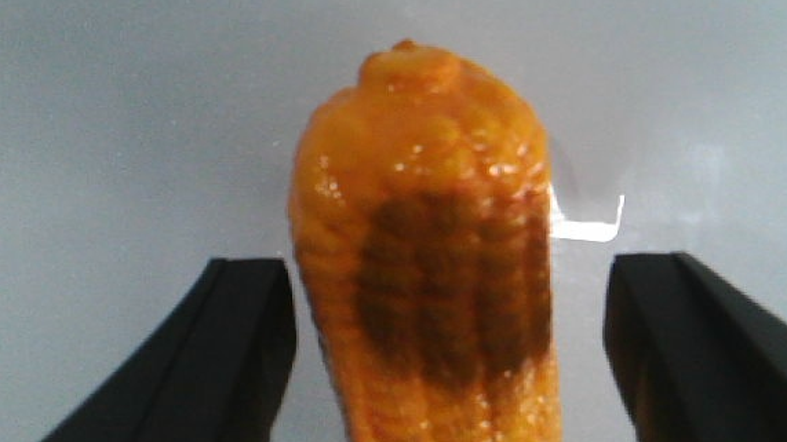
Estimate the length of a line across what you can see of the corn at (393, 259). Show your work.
Real span ≈ 3.7 cm
Opposite edges: (298, 264), (547, 252)
Span in the image = √((547 - 298)² + (264 - 252)²) = 249 px
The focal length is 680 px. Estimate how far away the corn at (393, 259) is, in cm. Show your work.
Distance from the camera = focal length × real span / span in the image = 680 × 3.7 / 249 = 10.1 cm
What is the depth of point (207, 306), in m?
0.098
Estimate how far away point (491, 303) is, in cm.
10.0
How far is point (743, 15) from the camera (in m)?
0.132
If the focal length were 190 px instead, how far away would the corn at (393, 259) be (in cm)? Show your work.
Distance from the camera = focal length × real span / span in the image = 190 × 3.7 / 249 = 2.8 cm
